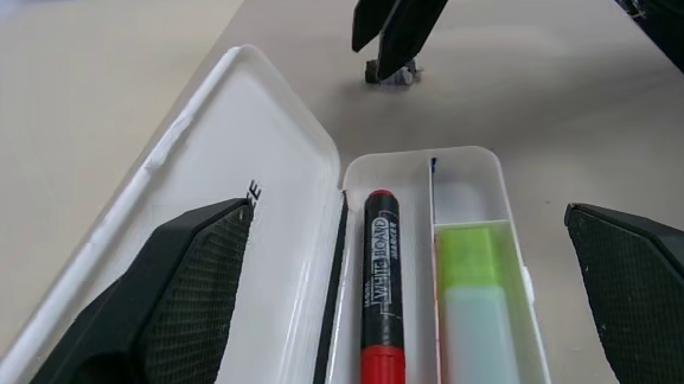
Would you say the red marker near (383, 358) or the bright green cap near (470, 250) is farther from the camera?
bright green cap
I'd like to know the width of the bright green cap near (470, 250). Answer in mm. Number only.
29
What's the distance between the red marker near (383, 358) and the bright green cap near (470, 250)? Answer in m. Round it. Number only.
0.07
